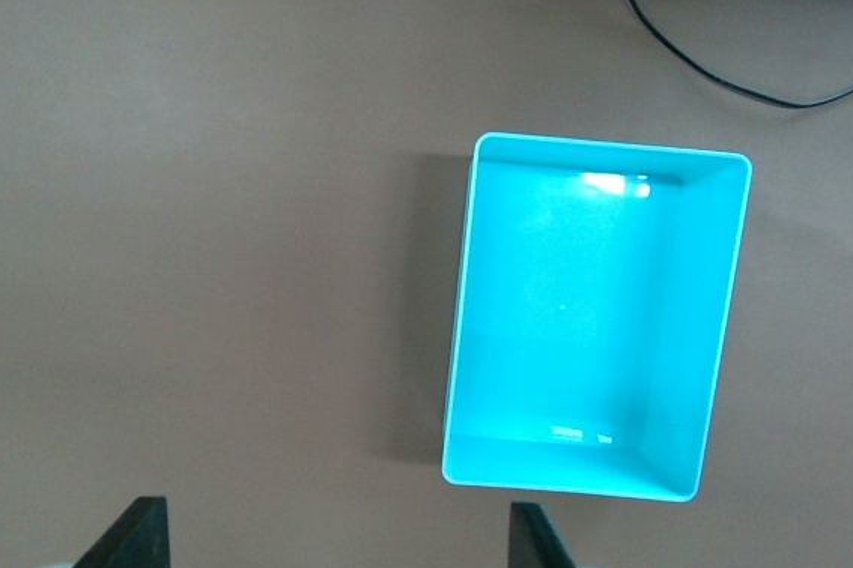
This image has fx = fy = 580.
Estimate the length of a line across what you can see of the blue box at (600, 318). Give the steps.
Real span ≈ 25.0 cm
Opposite edges: (458, 304), (724, 331)
Span in pixels = √((724 - 458)² + (331 - 304)²) = 267 px
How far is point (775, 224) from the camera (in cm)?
60.4
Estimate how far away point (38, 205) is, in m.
0.614
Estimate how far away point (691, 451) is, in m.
0.553
